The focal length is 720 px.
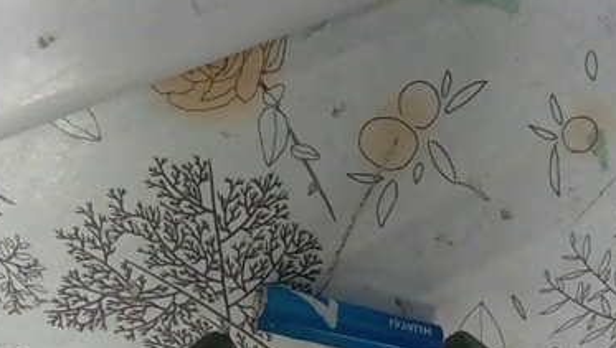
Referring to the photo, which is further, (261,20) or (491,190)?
(491,190)

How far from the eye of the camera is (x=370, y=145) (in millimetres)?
151

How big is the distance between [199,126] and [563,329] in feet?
0.324

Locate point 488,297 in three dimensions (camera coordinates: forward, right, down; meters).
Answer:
(0.164, 0.042, 0.029)

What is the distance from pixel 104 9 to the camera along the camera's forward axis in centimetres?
12.1

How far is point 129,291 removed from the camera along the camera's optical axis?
0.156 m

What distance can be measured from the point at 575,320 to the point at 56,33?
130 millimetres

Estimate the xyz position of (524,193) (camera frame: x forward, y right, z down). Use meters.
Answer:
(0.157, 0.048, 0.004)

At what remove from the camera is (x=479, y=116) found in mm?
151

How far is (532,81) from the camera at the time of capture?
0.149 meters

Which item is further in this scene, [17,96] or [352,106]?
[352,106]

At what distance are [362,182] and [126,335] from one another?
2.48 inches

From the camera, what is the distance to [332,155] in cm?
15.1

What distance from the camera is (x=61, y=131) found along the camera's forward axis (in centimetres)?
14.4

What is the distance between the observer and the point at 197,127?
0.146 meters

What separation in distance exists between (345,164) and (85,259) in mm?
59

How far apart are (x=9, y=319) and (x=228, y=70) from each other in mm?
73

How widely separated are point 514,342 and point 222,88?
9.1 centimetres

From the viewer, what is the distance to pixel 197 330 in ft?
0.525

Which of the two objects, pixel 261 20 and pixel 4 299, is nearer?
pixel 261 20

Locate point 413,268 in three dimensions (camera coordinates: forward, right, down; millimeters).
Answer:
(160, 24, 21)
